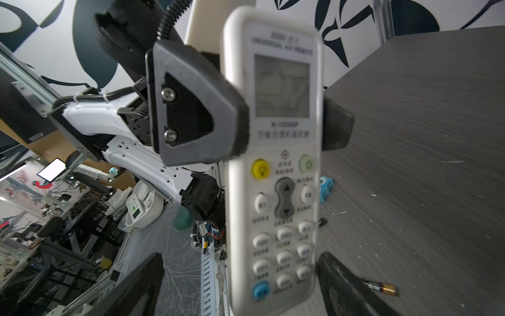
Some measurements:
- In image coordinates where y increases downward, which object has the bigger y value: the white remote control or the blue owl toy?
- the blue owl toy
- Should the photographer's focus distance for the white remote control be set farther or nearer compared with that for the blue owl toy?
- nearer
